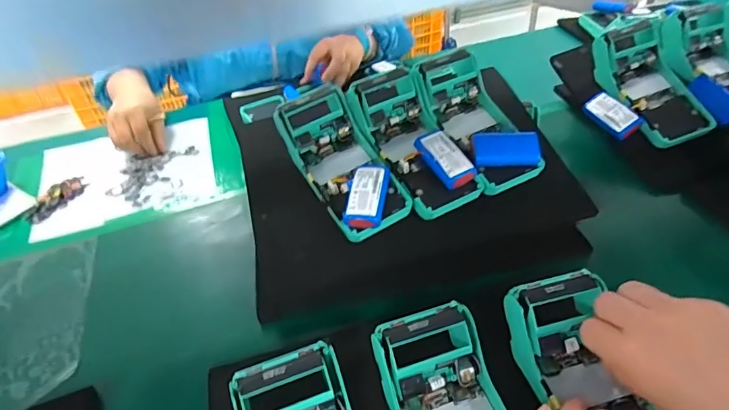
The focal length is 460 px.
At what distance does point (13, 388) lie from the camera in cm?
40.4

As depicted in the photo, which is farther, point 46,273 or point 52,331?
point 46,273

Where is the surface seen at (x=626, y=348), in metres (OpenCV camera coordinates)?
(0.171, 0.093, 0.302)

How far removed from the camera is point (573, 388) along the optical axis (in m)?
0.355

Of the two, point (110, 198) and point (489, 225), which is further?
point (110, 198)

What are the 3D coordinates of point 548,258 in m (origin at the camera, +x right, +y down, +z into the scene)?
(0.192, 0.056, 0.482)

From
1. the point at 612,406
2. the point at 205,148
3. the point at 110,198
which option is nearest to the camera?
the point at 612,406

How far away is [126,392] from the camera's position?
1.312 feet

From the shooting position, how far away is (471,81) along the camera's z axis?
531mm

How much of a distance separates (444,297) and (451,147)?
0.159 m

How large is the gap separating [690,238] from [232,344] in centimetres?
49.7

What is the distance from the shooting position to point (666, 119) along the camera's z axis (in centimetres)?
59.2

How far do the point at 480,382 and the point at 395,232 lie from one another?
19.1cm

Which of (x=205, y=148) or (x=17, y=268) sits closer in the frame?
(x=17, y=268)

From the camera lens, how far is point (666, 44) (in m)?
0.621

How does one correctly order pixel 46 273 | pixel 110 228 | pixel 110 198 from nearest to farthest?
pixel 46 273, pixel 110 228, pixel 110 198

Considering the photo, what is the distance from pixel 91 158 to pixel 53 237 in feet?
0.554

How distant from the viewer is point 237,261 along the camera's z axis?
52.0 cm

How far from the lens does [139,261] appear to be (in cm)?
51.8

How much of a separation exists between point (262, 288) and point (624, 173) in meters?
0.465

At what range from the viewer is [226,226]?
1.846ft

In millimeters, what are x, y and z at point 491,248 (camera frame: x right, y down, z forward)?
(136, 47, 498)
